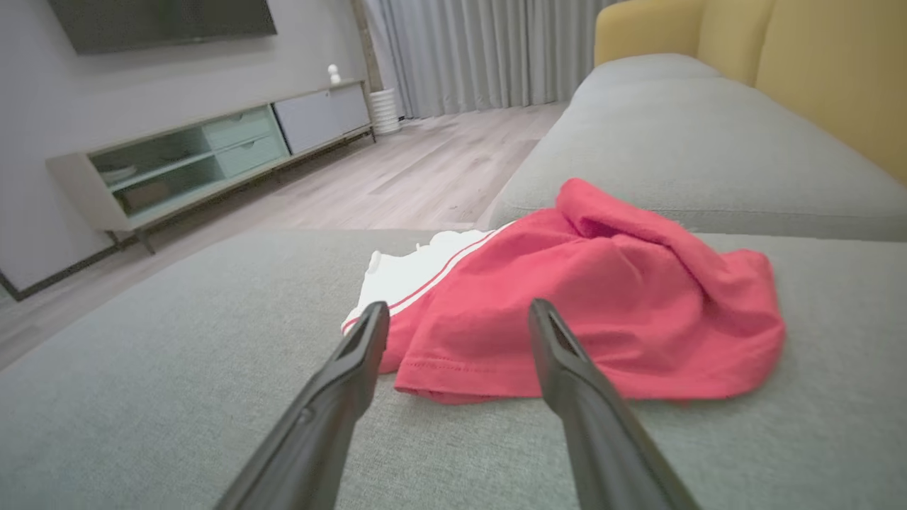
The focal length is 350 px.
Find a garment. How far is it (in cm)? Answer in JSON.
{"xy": [666, 305], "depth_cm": 20.4}
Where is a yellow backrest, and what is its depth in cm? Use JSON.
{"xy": [832, 61], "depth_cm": 65.4}
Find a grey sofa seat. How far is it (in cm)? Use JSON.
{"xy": [678, 139], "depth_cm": 58.4}
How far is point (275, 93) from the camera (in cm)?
241.4
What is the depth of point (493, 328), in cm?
19.2
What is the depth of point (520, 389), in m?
0.192
